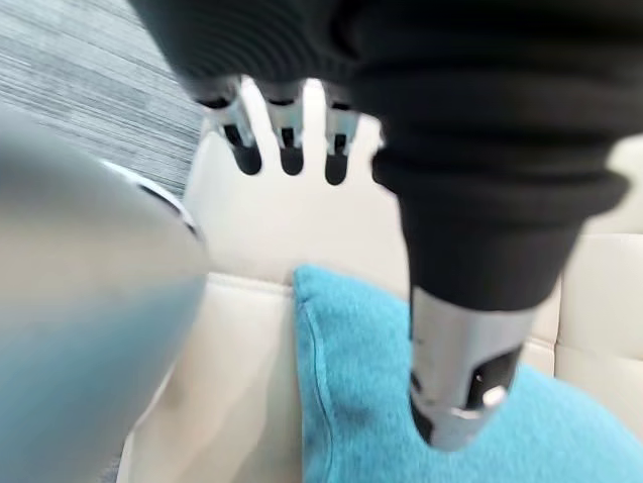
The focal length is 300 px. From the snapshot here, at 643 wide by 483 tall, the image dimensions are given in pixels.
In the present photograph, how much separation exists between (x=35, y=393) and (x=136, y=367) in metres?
0.049

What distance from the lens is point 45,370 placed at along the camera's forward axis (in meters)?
0.095

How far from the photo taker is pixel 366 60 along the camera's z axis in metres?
0.048

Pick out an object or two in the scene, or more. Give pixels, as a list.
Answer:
- cushion (372, 402)

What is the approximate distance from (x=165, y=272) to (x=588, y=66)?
247 mm

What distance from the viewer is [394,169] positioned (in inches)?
1.99

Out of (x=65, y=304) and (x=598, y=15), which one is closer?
(x=598, y=15)

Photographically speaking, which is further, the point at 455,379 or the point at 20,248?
the point at 20,248

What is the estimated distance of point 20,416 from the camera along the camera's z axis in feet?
0.320

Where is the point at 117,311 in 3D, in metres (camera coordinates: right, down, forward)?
(-0.096, 0.033, 0.145)

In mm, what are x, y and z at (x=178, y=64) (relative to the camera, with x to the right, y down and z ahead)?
(-37, -46, 82)

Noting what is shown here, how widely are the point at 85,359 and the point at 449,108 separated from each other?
0.423 feet

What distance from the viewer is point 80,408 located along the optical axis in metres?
0.099

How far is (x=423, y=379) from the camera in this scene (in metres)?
0.074

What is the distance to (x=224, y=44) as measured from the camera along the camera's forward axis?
0.217 feet

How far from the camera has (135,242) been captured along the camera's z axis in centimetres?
20.9

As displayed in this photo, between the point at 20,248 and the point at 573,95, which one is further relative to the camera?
the point at 20,248

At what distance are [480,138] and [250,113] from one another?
0.238m
